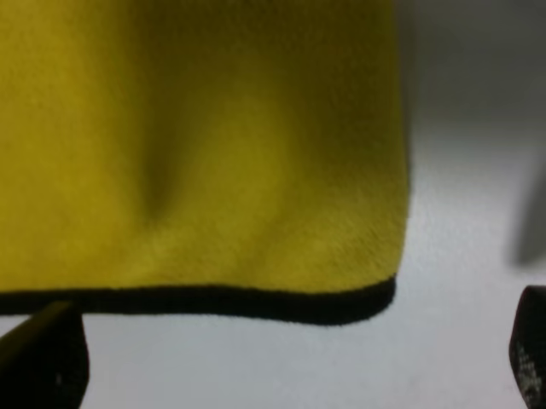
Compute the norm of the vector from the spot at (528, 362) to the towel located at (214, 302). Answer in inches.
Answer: 3.9 inches
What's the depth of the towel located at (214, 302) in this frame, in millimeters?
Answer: 178 millimeters
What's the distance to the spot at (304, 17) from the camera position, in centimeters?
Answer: 13.5 centimeters
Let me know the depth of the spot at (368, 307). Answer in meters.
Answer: 0.163 meters
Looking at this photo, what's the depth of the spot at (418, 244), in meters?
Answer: 0.154 meters
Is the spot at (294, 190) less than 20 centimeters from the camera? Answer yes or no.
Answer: yes
